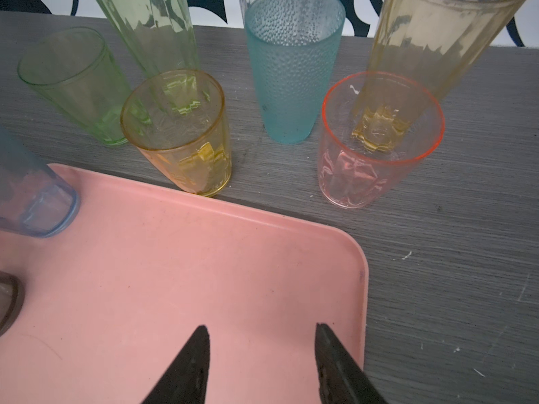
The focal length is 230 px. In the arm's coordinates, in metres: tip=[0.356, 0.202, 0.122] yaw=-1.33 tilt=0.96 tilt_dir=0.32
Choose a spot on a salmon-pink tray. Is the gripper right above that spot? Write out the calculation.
Salmon-pink tray: pixel (163, 260)
Spot straight below the gripper: (276, 333)
Error right in the picture ≈ -0.107 m
Error up in the picture ≈ 0.058 m
Picture right, in the arm's axes = (cos(yaw), sin(yaw)) = (cos(-1.33), sin(-1.33)) = (0.238, -0.971)
Picture up, in the arm's axes = (-sin(yaw), cos(yaw)) = (0.971, 0.238)
Move = error right · picture right + error up · picture up = -0.107 · (0.238, -0.971) + 0.058 · (0.971, 0.238) = (0.031, 0.118) m
Target = tip + move = (0.356, 0.202) + (0.031, 0.118) = (0.387, 0.320) m
Distance to move = √(0.031² + 0.118²) = 0.122 m
Lined up (within 0.02 m)? 0.122 ≥ 0.02, so no
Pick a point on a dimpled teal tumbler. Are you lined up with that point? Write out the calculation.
Dimpled teal tumbler: pixel (293, 30)
Spot straight below the gripper: (276, 333)
Error right in the picture ≈ 0.029 m
Error up in the picture ≈ 0.233 m
Picture right, in the arm's axes = (cos(yaw), sin(yaw)) = (cos(-1.33), sin(-1.33)) = (0.238, -0.971)
Picture up, in the arm's axes = (-sin(yaw), cos(yaw)) = (0.971, 0.238)
Move = error right · picture right + error up · picture up = 0.029 · (0.238, -0.971) + 0.233 · (0.971, 0.238) = (0.233, 0.027) m
Target = tip + move = (0.356, 0.202) + (0.233, 0.027) = (0.589, 0.229) m
Distance to move = √(0.233² + 0.027²) = 0.235 m
Lined up (within 0.02 m)? 0.235 ≥ 0.02, so no
